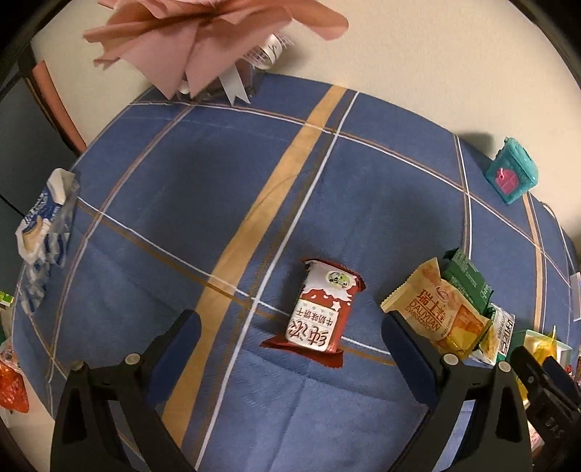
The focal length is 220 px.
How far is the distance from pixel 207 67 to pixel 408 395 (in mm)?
380

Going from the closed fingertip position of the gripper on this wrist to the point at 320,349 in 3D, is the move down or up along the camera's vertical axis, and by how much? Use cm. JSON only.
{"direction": "down", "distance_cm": 3.4}

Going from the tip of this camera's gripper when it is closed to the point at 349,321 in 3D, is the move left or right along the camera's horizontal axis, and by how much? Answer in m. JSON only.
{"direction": "right", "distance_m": 0.049}

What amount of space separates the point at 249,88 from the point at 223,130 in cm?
10.7

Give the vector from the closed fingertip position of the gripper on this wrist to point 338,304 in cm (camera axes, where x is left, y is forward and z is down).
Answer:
(-3.5, 2.3, 0.5)

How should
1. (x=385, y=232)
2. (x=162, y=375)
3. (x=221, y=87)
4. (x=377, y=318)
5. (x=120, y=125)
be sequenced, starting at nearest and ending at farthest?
1. (x=162, y=375)
2. (x=377, y=318)
3. (x=385, y=232)
4. (x=221, y=87)
5. (x=120, y=125)

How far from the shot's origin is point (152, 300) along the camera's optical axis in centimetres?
17.2

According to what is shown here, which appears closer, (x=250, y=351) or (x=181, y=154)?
(x=250, y=351)

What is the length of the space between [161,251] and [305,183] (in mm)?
158

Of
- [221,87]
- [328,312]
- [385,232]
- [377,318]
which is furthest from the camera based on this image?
[221,87]

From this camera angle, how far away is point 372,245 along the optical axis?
19.7cm

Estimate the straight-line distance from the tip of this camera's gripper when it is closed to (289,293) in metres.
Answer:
0.05

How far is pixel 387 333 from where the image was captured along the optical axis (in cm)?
9.9

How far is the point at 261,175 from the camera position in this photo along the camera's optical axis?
0.736 feet

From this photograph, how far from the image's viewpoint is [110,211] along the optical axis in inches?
8.15

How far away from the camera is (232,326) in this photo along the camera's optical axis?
0.549 feet

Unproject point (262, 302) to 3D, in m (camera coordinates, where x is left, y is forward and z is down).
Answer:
(0.022, 0.176, 0.043)

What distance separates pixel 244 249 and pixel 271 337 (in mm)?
79

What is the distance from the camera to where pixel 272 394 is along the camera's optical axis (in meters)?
0.15

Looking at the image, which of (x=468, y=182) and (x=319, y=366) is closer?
(x=319, y=366)

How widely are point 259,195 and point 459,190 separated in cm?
26.0

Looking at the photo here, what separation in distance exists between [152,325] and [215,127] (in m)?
0.25

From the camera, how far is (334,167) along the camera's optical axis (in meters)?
0.23

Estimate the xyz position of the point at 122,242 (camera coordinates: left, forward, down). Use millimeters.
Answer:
(181, 192, -7)

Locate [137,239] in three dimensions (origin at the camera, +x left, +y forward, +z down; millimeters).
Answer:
(159, 194, -10)

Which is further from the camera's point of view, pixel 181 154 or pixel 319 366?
pixel 181 154

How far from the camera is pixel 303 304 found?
0.507 ft
